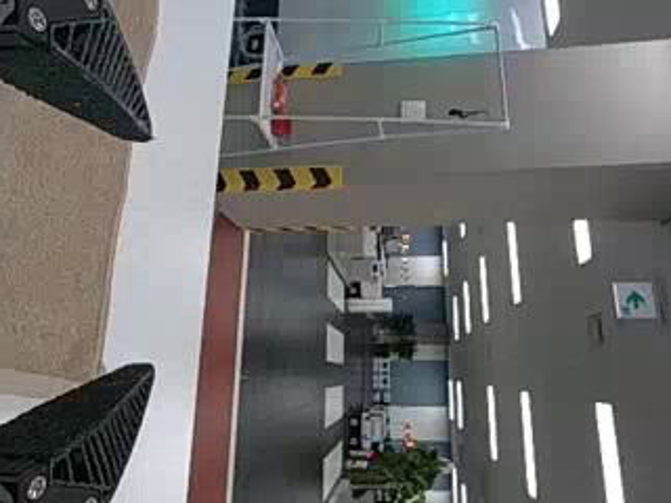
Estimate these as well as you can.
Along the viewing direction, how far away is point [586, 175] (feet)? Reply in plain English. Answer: 7.3 ft, roughly.
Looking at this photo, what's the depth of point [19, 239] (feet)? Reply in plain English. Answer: Point [19, 239] sits about 1.0 ft away.
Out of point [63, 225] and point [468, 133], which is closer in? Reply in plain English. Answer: Closer: point [63, 225]
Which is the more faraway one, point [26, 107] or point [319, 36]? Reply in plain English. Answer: That's point [319, 36].
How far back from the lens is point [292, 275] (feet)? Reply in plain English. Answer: About 15.2 ft from the camera.
